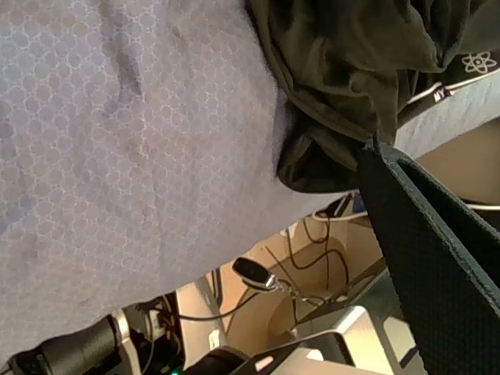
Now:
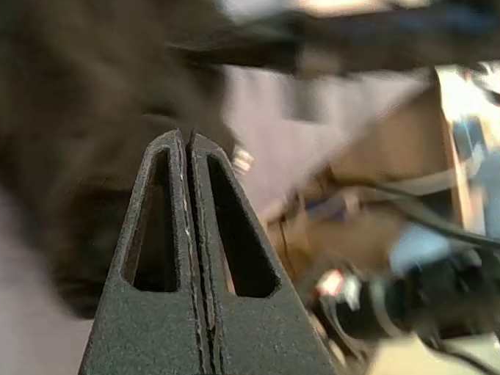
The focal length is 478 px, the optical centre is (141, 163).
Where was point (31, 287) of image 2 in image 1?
[246, 138]
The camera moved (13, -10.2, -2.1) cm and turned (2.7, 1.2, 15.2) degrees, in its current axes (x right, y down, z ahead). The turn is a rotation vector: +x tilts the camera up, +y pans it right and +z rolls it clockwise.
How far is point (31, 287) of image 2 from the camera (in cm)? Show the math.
In image 1: (246, 138)
Lens distortion: small
Without the rotation = (246, 138) rotated by (-2.7, -1.2, -15.2) degrees = (228, 135)
Disparity in x = 228 - 31 = 197 px
Pixels from centre = 228 - 141 = 87 px
Depth = (focal length * move right - pixels from centre * move ahead) / disparity = (478 * 13 - 87 * (-2.1)) / 197 = (6214 - (-182.7)) / 197 = 6396.7 / 197 = 32.5 cm
